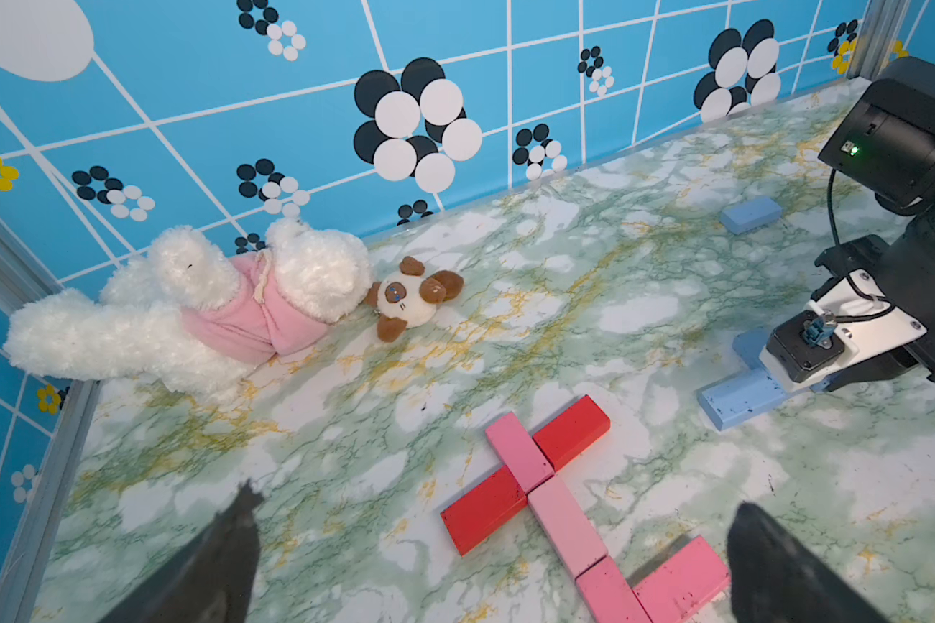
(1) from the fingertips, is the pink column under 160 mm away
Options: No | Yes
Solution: No
